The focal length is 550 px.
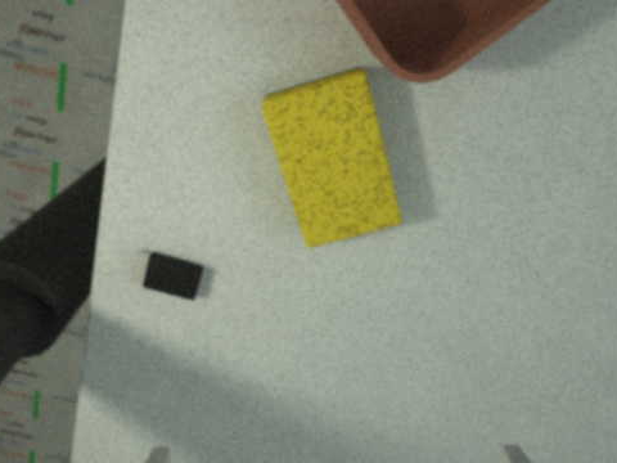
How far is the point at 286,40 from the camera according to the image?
367 mm

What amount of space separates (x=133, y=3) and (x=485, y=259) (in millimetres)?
312

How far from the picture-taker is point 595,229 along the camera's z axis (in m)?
0.420

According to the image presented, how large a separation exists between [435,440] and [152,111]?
0.371 metres

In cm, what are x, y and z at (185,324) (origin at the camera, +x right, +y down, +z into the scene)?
(-10.2, 7.7, 45.4)

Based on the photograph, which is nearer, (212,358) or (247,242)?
(247,242)

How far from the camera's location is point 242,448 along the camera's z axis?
19.92 inches

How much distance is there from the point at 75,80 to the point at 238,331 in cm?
89.4

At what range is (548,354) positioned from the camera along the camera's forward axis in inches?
18.27

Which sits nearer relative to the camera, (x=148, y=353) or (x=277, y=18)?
(x=277, y=18)

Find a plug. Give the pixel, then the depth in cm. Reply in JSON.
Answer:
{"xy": [166, 274], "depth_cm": 42.2}

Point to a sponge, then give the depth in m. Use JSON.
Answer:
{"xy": [333, 157], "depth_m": 0.368}

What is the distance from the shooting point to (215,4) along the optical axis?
358 mm

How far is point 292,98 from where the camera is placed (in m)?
0.352

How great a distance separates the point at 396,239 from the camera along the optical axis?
16.68 inches

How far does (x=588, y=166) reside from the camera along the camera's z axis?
0.401m

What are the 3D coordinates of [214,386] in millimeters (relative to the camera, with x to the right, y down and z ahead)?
(-82, 135, 479)

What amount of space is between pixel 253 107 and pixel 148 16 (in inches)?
3.55
